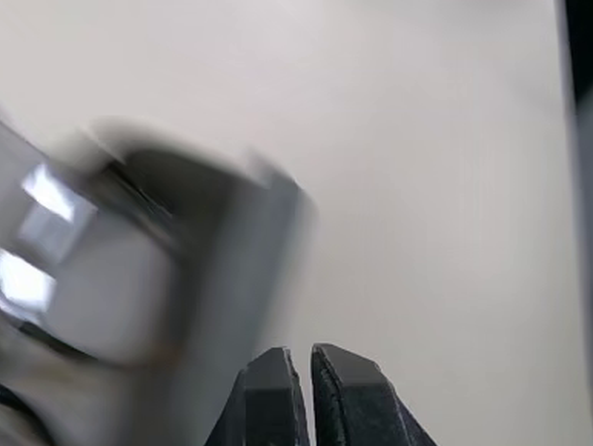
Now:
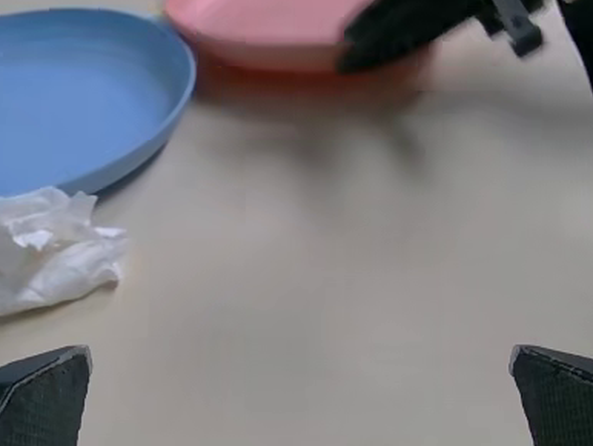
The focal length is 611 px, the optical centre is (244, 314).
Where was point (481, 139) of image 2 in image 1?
out of view
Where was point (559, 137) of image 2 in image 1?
out of view
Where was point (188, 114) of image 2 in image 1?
out of view
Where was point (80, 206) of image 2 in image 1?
out of view
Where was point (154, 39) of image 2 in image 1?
out of view
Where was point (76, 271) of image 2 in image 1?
out of view
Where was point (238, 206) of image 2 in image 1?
out of view
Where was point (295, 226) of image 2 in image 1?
out of view
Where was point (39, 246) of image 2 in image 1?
out of view
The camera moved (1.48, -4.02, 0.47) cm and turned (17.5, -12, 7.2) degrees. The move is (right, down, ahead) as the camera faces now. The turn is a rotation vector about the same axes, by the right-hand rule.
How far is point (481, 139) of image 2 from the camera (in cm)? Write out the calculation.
Match in image 1: out of view, so can't triangulate
Estimated depth ≈ 30.9 cm
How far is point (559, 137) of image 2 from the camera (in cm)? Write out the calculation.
Match in image 1: out of view, so can't triangulate
Estimated depth ≈ 30.6 cm
